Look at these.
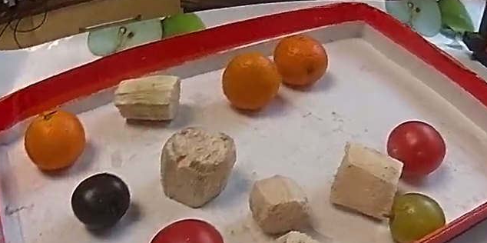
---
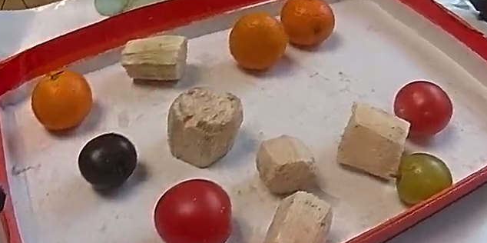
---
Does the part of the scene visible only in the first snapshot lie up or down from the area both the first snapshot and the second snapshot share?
up
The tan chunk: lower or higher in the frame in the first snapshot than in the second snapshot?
lower
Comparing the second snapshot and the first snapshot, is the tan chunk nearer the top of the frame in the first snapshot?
no
